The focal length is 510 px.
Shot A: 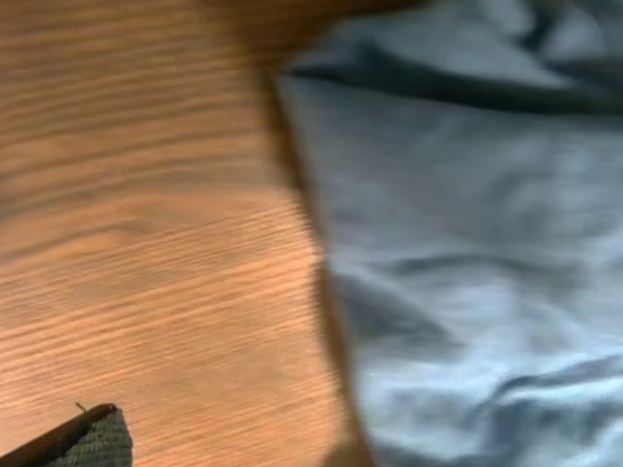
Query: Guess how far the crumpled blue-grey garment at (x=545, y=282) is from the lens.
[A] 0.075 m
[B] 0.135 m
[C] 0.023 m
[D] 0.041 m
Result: B
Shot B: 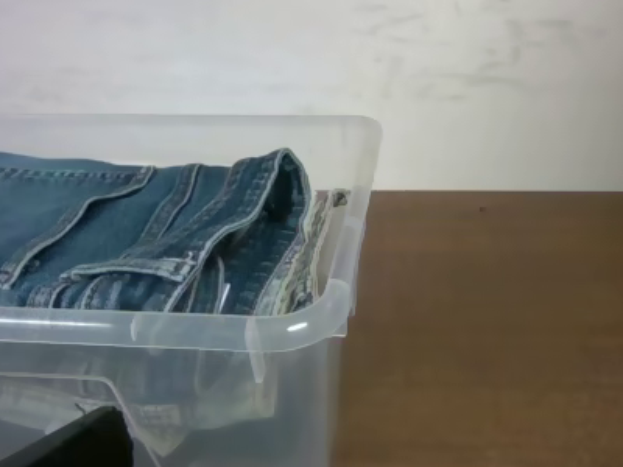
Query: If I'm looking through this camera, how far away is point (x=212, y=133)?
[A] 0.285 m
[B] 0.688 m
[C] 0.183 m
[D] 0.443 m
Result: D
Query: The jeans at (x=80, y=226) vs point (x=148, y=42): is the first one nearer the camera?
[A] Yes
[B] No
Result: A
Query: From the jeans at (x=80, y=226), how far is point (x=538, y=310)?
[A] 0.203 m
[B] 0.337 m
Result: B
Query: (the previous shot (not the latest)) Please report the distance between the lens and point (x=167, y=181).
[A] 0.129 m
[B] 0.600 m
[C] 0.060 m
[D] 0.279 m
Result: A
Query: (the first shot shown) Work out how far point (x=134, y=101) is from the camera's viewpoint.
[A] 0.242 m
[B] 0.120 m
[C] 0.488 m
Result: B
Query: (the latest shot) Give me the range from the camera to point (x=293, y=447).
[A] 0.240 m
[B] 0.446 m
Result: A
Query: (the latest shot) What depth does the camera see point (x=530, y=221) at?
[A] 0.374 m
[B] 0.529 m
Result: B
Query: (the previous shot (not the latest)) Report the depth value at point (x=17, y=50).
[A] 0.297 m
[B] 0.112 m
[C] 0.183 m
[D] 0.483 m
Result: B
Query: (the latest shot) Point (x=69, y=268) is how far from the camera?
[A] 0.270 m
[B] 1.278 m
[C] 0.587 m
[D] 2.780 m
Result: A
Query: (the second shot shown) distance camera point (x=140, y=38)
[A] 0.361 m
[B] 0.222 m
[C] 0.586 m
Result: C
